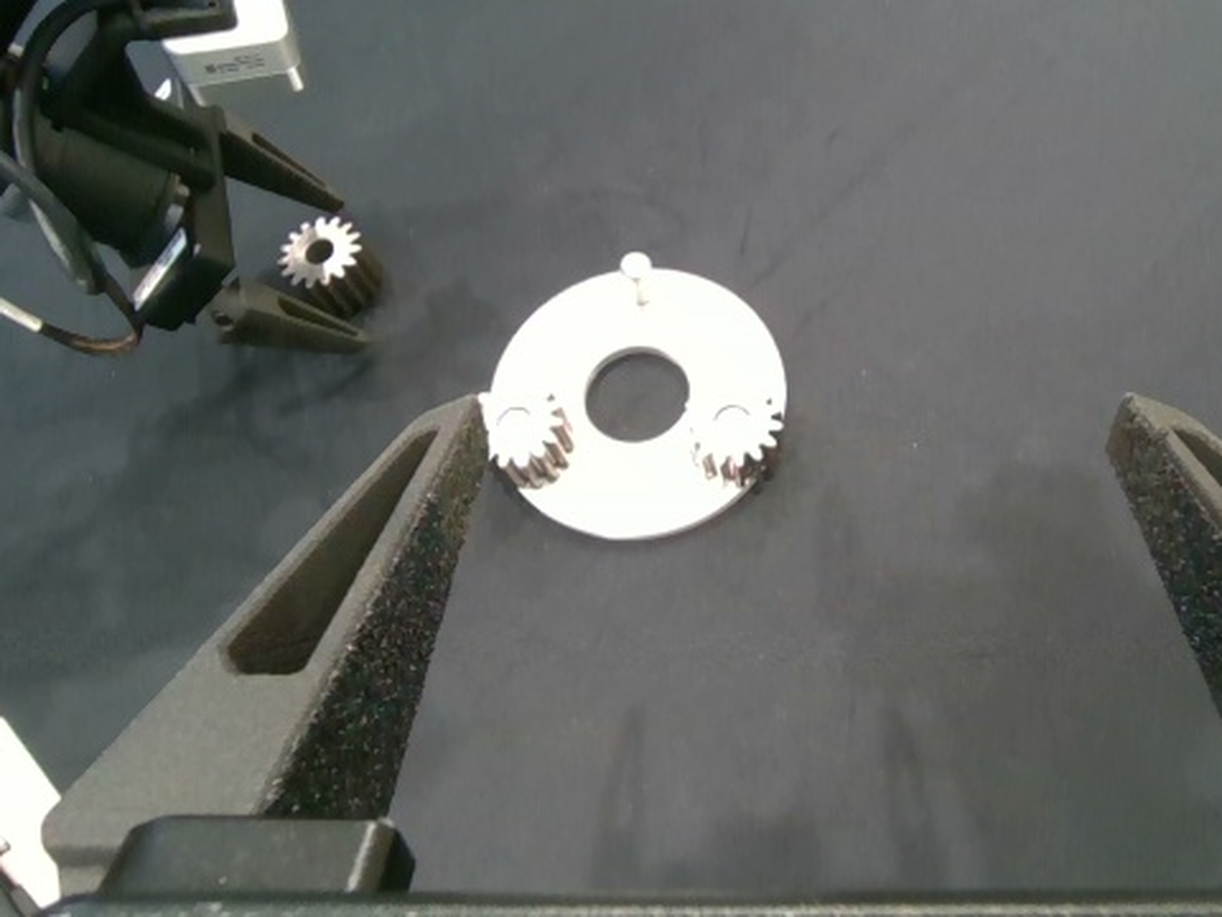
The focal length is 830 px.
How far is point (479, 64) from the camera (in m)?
0.48
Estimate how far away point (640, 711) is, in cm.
33.6
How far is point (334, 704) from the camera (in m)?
0.08
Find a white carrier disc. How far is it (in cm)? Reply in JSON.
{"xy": [635, 485], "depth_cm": 36.7}
